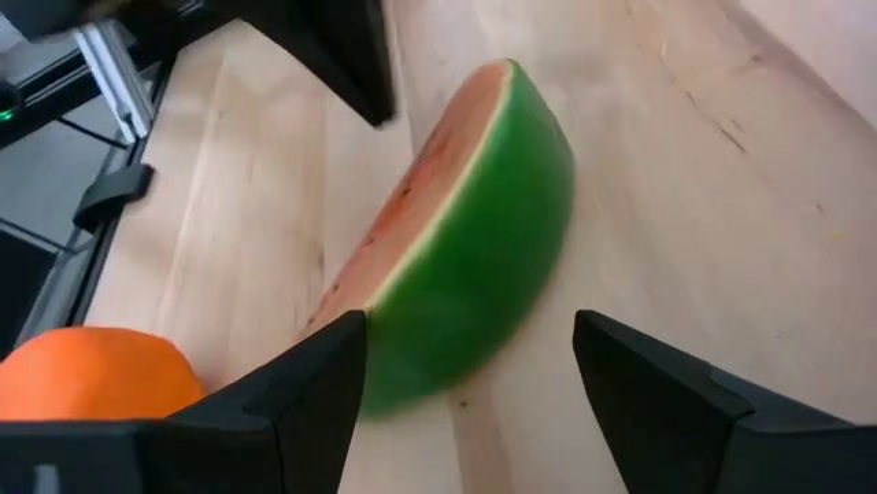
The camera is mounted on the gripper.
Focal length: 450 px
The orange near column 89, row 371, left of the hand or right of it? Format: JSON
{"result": "left"}

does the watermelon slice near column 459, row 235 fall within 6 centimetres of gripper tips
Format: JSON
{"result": true}

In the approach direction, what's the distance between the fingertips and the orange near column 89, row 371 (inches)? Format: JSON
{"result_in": 0.6}

